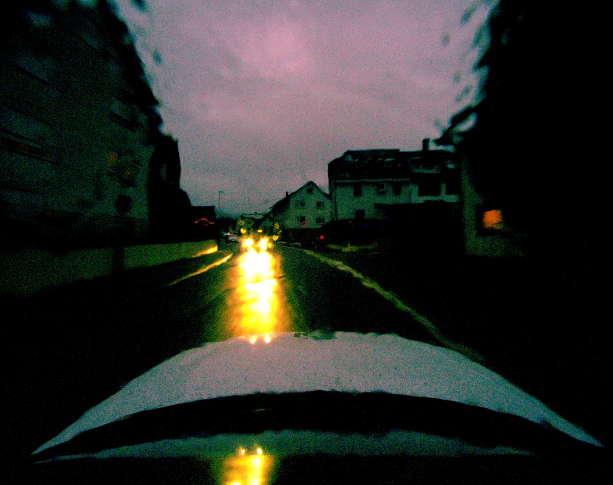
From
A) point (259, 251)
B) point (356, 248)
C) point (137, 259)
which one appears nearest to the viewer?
point (137, 259)

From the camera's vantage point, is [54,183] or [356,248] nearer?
[54,183]

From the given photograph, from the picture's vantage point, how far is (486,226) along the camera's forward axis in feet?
35.3

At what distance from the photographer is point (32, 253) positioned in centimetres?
670

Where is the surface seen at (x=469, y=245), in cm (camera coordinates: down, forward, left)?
(13, 1146, -726)

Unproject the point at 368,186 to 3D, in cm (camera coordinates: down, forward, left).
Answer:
(-558, 2608, -627)

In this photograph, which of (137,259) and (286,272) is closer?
(286,272)

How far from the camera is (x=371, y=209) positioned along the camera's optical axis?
26.1 meters

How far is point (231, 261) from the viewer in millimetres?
15411

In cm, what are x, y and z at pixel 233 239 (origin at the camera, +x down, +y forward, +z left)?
(-66, 4636, 1287)

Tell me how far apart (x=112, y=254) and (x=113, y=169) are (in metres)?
6.04

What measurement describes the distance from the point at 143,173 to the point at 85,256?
27.0 feet

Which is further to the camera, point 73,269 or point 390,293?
point 73,269

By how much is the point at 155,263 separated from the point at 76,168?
5.13 meters

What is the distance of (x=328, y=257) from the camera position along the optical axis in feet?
53.1

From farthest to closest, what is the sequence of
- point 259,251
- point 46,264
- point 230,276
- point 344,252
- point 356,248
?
point 259,251 > point 356,248 > point 344,252 > point 230,276 > point 46,264

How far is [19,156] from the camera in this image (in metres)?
9.33

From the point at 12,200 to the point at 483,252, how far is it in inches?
696

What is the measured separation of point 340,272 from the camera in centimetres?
1036

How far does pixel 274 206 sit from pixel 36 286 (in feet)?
165

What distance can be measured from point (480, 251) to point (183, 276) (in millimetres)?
11885

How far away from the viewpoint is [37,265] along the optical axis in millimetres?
6813

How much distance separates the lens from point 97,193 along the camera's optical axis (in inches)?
484
